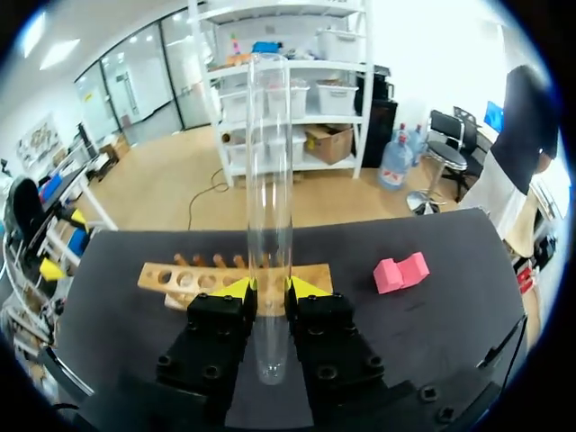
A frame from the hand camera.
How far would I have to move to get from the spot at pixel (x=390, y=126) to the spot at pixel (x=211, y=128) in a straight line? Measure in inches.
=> 105 in
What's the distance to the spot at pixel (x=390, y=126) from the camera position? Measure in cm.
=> 136 cm
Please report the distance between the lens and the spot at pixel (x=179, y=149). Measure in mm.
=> 2428 mm
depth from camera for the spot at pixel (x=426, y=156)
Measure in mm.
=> 1850 mm
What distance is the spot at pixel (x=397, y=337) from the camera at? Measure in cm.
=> 18 cm
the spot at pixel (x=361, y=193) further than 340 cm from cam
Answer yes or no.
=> no
